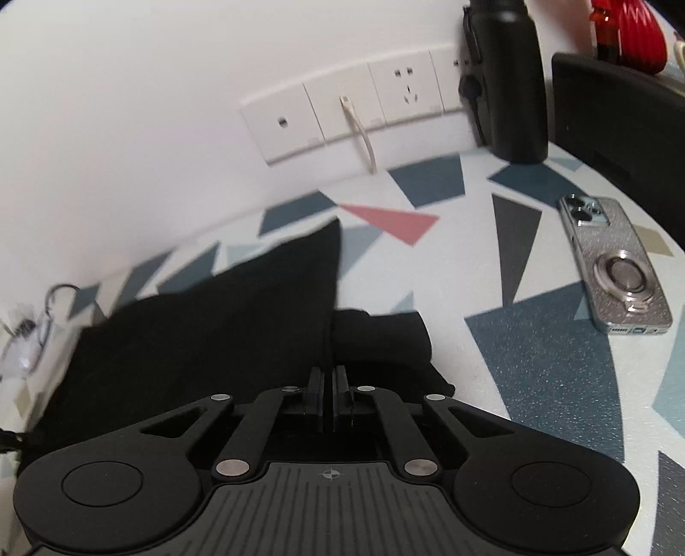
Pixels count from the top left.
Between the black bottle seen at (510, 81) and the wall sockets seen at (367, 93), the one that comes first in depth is the black bottle.
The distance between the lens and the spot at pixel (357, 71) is 13.1 in.
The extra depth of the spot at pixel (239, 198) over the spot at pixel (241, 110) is 3.4 in.
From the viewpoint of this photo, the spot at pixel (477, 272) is 9.6 in away.
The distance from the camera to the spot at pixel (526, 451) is 2.2 in.
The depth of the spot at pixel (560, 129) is 13.0 in.
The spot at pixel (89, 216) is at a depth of 15.8 in.
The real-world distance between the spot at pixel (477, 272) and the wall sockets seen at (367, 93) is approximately 10.9 in.
